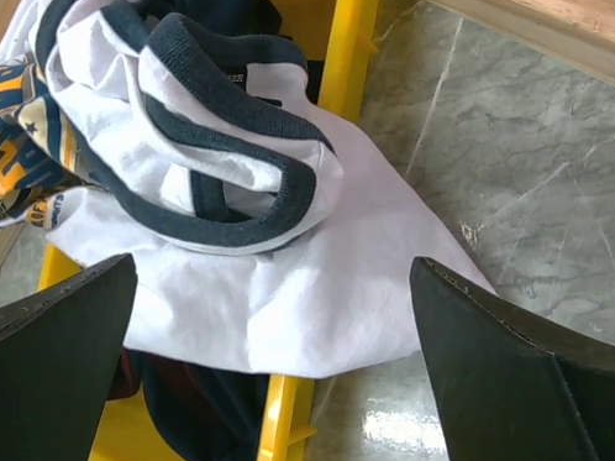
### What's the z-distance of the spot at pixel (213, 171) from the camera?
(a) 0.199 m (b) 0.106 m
a

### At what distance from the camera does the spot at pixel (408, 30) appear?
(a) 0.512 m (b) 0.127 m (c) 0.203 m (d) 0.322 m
d

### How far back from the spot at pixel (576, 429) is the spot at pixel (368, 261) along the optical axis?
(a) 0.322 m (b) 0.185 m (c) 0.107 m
b

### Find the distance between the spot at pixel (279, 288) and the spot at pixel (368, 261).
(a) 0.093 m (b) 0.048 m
b

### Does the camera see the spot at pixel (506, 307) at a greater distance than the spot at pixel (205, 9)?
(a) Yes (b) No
b

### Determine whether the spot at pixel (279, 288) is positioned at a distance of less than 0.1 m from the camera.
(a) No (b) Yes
a

